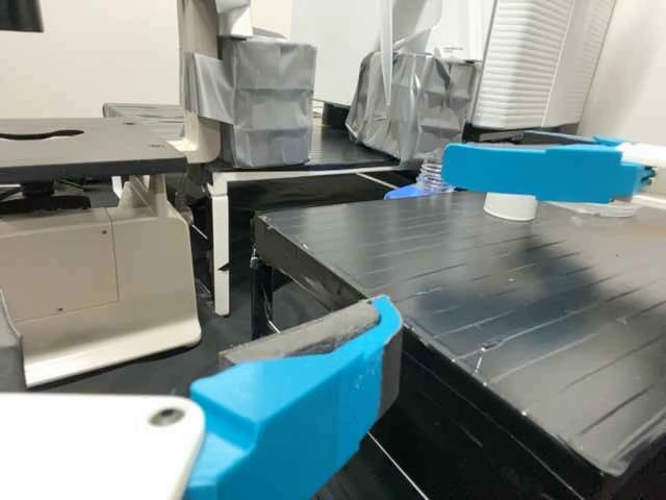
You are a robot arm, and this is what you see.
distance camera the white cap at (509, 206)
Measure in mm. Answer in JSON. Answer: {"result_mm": 348}
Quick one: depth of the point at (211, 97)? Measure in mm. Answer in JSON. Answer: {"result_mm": 389}
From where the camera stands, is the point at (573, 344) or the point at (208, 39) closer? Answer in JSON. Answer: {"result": "point at (573, 344)"}
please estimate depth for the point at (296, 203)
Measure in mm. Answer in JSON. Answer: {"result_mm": 824}
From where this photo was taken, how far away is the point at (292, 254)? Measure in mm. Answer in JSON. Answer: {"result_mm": 276}
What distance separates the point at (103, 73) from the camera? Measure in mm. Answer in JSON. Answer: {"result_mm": 877}
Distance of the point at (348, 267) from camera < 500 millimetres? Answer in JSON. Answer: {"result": true}
